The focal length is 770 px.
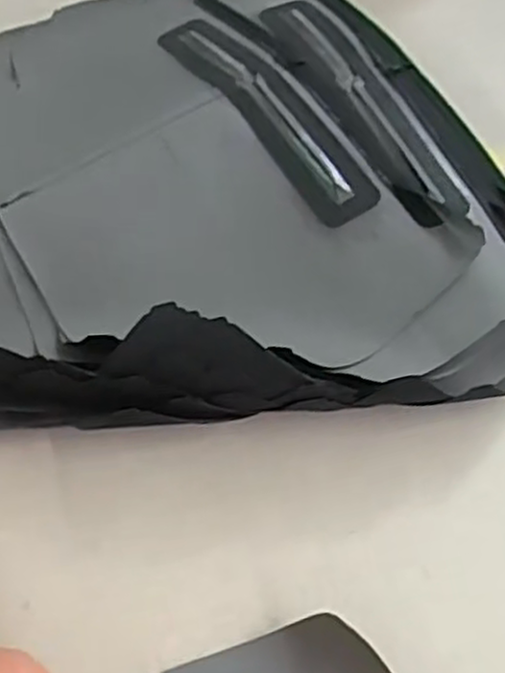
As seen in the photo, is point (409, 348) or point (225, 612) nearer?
point (225, 612)

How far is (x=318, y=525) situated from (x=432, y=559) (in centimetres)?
4.6

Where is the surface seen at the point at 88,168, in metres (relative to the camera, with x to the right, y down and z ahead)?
(-0.074, -0.076, 0.359)

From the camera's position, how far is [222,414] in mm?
306

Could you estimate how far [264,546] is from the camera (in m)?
0.29

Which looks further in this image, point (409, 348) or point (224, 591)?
point (409, 348)

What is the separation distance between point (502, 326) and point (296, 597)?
13.8cm

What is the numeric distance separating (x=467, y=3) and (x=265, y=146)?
259mm

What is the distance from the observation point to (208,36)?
16.58 inches

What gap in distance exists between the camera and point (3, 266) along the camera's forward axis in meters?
0.34

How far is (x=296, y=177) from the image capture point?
0.35 metres

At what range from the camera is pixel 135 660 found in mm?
270

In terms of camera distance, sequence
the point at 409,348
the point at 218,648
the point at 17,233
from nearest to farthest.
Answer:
1. the point at 218,648
2. the point at 409,348
3. the point at 17,233

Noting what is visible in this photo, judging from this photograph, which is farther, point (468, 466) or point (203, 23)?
point (203, 23)

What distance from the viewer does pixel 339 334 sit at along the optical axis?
32.2 cm

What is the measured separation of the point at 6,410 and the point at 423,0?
39.9 cm

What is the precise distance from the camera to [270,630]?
271 mm

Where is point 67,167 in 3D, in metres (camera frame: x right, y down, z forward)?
(-0.085, -0.077, 0.362)

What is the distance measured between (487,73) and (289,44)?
15.9 centimetres

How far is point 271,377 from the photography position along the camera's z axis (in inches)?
11.49

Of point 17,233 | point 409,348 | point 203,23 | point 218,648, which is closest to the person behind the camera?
point 218,648

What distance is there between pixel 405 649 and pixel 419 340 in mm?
120

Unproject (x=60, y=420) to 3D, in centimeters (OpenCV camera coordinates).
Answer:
(-7.5, 3.4, 30.6)
